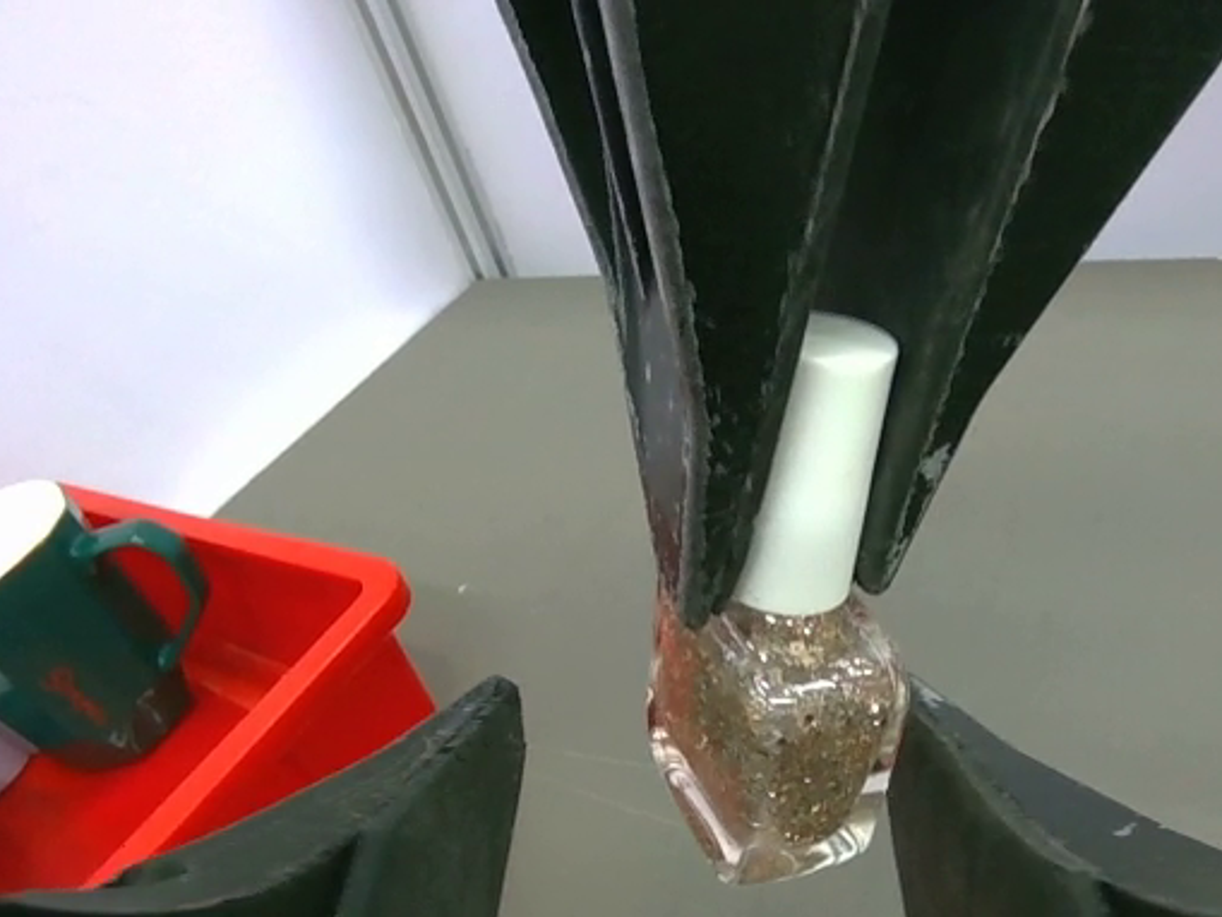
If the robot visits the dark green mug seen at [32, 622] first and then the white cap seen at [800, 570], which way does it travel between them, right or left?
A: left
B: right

B: right

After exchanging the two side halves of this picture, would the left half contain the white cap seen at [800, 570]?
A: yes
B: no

A: yes

